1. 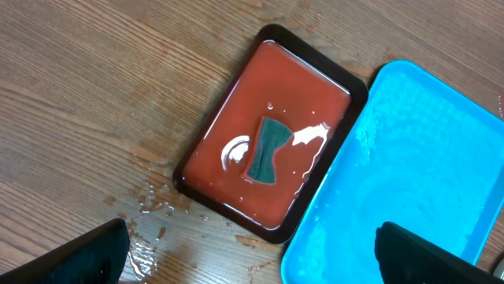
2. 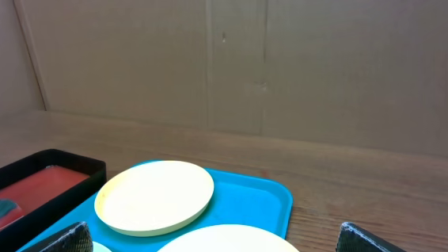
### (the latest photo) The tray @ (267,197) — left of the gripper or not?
no

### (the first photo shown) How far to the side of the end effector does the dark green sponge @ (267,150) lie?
right by 2.1cm

